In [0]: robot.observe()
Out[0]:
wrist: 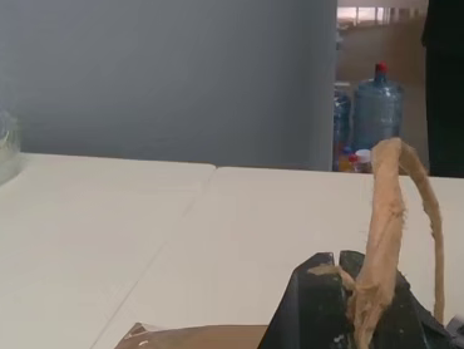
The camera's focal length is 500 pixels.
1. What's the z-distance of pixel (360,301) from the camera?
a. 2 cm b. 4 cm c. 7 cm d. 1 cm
c
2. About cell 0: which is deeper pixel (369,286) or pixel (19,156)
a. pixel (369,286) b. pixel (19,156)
b
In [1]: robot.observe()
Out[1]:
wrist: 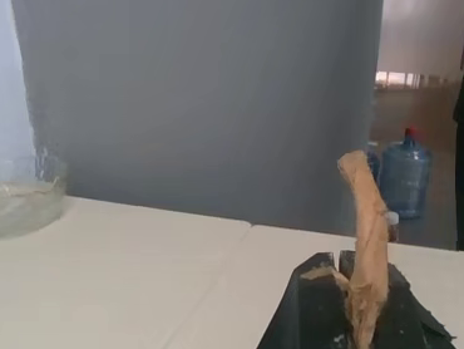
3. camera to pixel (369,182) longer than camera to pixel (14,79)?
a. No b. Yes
a
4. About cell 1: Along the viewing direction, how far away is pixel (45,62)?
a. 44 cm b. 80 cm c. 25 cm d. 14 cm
b
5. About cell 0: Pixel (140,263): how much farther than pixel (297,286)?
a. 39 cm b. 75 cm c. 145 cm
a
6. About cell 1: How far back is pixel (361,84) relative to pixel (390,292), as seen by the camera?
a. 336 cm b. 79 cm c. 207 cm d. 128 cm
b
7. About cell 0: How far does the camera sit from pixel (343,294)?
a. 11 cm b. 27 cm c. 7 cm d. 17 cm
c
